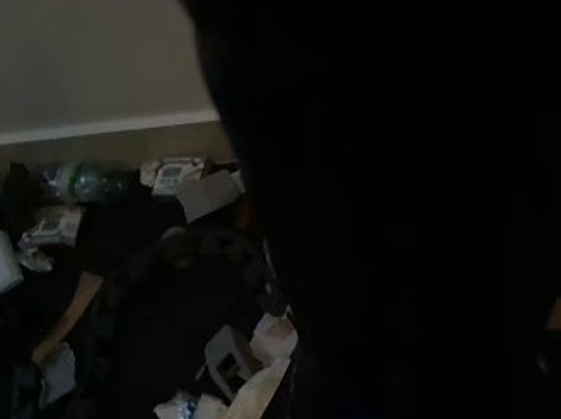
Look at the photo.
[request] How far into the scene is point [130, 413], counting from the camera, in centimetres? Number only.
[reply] 49.3
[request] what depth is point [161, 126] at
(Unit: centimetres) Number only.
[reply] 57.2
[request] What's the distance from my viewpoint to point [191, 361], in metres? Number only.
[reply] 0.498
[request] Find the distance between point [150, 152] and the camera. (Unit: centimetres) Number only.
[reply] 59.7
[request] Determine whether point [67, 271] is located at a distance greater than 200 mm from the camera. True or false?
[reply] true
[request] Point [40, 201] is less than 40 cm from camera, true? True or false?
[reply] false
